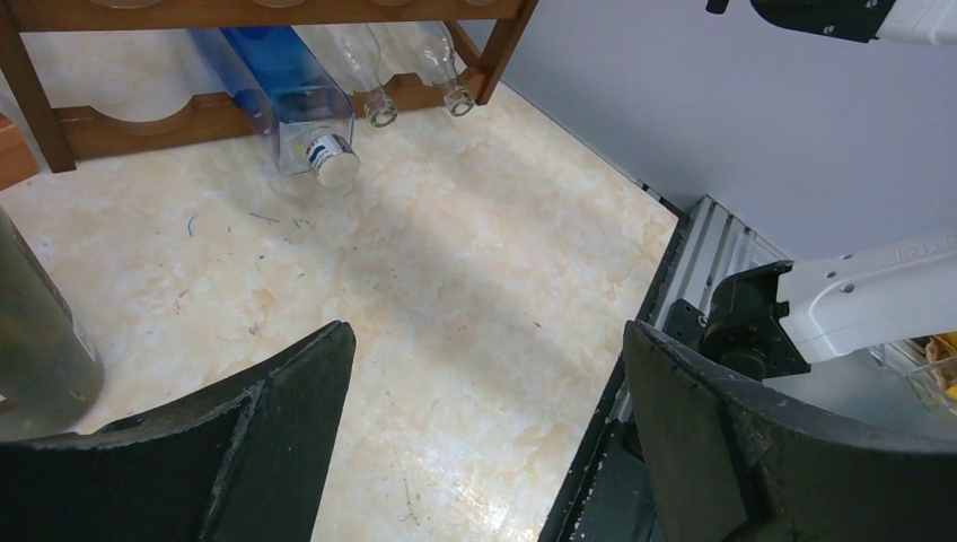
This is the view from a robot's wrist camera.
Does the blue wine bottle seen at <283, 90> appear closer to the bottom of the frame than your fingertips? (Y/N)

N.

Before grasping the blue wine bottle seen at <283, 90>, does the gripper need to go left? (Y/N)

Y.

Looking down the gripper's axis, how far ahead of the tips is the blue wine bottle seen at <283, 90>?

25.5 centimetres.

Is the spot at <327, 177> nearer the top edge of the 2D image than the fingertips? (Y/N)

Y.

